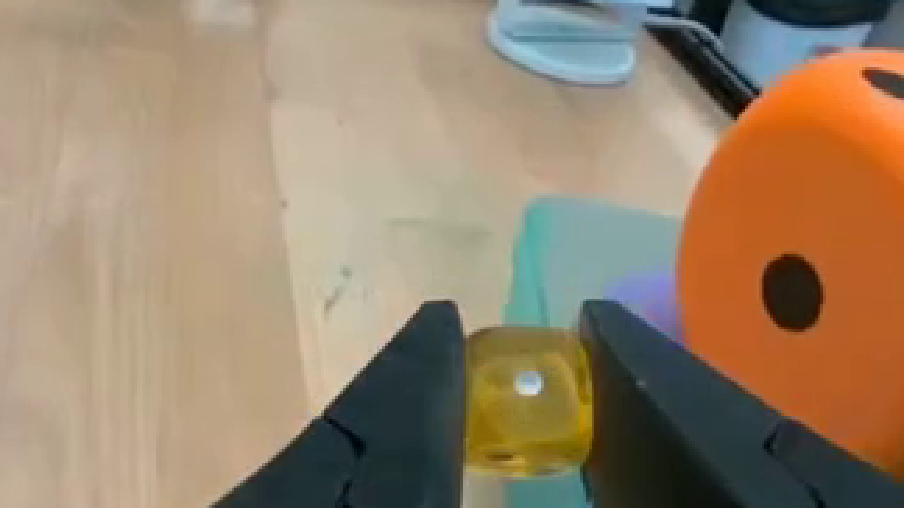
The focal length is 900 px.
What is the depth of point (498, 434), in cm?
9.4
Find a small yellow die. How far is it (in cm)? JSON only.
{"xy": [523, 403], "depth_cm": 9.5}
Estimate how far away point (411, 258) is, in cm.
38.1
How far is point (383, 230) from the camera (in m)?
0.39
